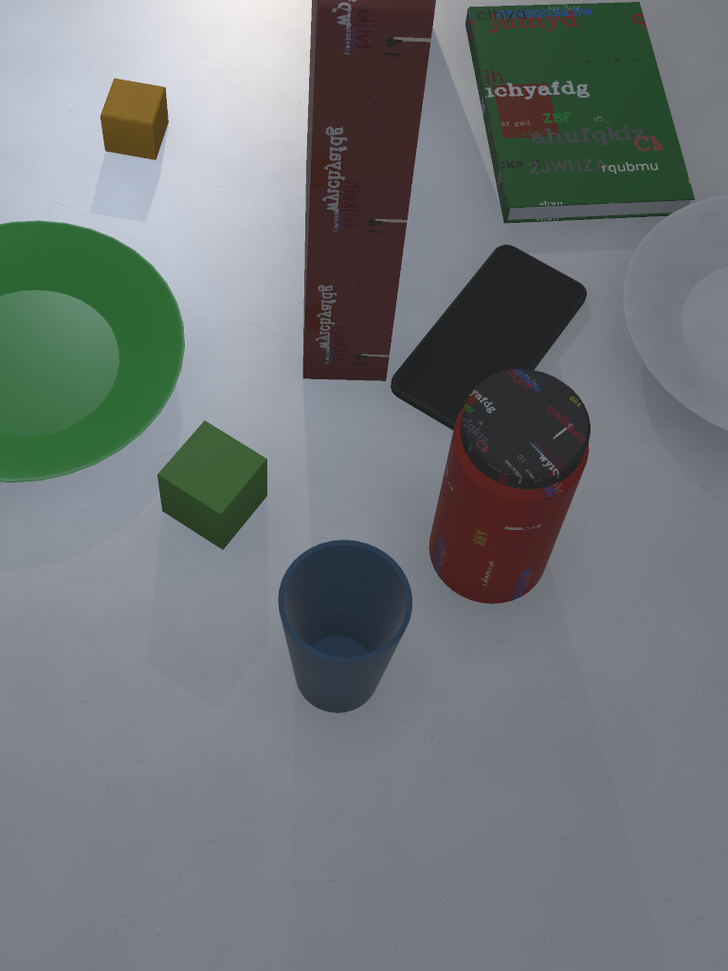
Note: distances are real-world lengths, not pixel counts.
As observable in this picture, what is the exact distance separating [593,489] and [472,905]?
26.7cm

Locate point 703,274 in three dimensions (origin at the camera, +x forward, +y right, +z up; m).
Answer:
(0.954, 0.229, 0.142)

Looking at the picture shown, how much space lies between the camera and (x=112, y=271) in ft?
2.996

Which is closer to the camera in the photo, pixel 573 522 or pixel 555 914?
pixel 555 914

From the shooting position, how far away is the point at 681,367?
909 mm

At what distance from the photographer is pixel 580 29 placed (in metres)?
1.043

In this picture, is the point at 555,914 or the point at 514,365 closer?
the point at 555,914

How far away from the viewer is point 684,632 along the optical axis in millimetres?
829

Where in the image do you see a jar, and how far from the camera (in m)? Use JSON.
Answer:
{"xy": [508, 484], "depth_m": 0.708}

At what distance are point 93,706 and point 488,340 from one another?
34.1 cm

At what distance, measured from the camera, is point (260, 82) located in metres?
1.022

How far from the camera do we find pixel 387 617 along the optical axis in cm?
76.1

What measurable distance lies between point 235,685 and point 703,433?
338mm

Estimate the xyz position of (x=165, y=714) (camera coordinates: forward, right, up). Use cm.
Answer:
(78.6, -11.0, -12.7)

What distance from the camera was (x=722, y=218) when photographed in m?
0.961

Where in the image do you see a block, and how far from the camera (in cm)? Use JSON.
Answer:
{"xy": [213, 485], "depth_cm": 80.7}

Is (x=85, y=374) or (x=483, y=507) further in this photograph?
(x=85, y=374)

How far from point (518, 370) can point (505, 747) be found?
214mm

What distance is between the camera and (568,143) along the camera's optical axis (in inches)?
38.88
